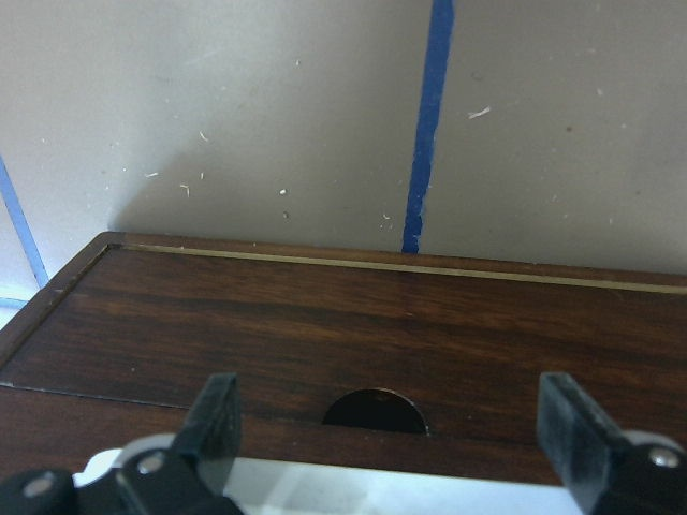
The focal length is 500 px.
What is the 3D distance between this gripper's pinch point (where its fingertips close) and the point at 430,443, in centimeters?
3.9

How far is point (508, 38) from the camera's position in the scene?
211 mm

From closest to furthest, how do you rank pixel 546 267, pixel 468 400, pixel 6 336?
pixel 468 400 < pixel 6 336 < pixel 546 267

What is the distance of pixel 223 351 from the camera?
0.738ft

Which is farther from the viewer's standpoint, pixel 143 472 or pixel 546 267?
pixel 546 267

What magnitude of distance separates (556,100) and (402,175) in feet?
0.26

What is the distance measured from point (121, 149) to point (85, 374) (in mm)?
121

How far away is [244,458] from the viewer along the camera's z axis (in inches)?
6.78

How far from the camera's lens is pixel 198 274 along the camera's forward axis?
0.877 ft

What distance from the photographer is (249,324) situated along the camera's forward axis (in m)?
0.24

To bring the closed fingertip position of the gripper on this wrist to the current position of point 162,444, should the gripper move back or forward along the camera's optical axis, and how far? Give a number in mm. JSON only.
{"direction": "back", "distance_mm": 46}

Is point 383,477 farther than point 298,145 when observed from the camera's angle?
No

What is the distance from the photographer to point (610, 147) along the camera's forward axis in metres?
0.23

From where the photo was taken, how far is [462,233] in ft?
0.88

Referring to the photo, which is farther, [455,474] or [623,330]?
[623,330]

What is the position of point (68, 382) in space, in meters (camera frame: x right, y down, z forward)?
(-0.120, 0.053, 0.211)

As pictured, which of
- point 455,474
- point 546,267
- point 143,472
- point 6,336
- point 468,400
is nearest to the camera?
point 143,472

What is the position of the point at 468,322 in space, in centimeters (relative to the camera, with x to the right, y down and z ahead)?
(5.5, 3.1, 23.8)

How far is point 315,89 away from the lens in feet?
0.77

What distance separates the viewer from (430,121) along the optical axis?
0.24 meters

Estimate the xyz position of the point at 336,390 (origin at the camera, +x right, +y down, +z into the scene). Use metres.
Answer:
(-0.006, 0.055, 0.206)

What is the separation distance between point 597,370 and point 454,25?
6.25 inches

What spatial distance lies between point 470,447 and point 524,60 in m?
0.16

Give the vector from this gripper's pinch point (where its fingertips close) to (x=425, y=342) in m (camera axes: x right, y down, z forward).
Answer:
(0.022, 0.001, 0.069)

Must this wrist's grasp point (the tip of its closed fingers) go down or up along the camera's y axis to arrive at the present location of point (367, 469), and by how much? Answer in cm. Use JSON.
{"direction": "down", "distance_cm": 3.4}

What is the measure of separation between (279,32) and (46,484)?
0.19 m

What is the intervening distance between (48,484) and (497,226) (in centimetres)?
22.4
